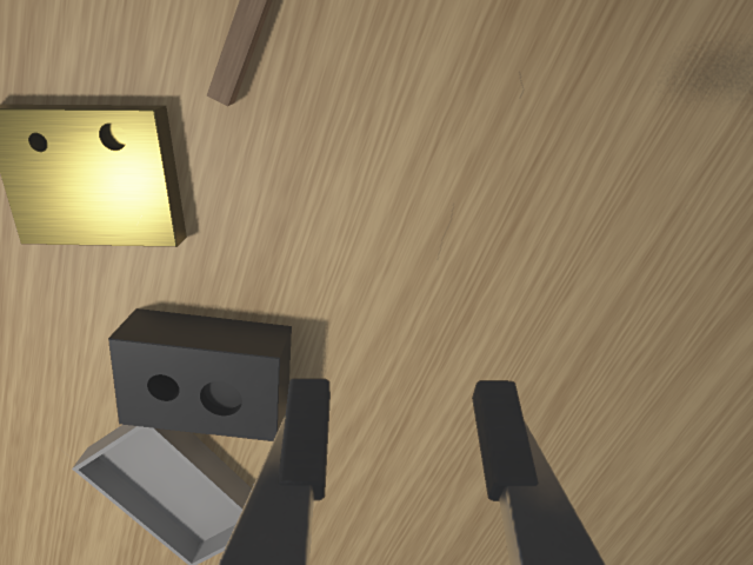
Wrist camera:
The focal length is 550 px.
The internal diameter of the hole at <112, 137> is 12 mm.
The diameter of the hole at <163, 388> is 16 mm.
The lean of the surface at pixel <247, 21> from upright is 90°.
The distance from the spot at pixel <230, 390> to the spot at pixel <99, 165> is 118 mm.
